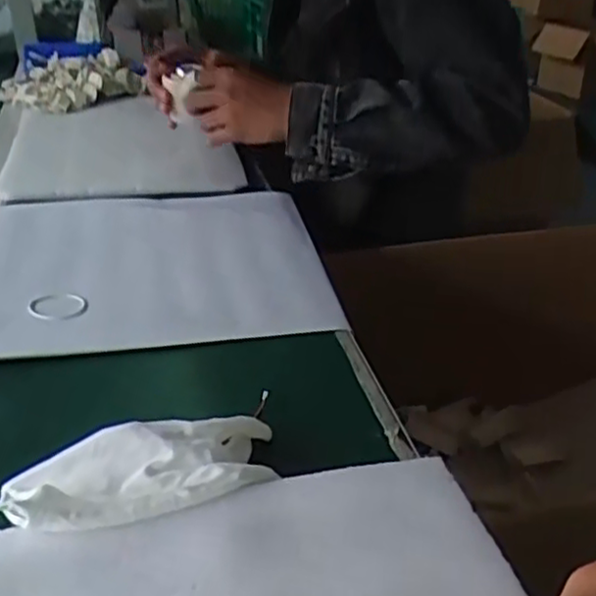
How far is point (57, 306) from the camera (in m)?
0.586
